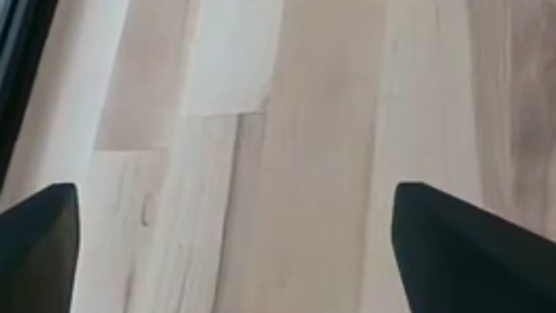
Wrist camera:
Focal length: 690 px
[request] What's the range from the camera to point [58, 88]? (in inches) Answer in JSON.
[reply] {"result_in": 13}
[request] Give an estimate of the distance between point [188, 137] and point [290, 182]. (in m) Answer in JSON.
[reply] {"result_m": 0.05}
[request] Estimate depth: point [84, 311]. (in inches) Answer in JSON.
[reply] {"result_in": 11}
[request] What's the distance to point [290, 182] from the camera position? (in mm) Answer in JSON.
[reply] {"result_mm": 258}
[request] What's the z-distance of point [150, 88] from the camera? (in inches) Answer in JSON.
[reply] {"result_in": 12}
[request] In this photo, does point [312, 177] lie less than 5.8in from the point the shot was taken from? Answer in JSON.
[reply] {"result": false}
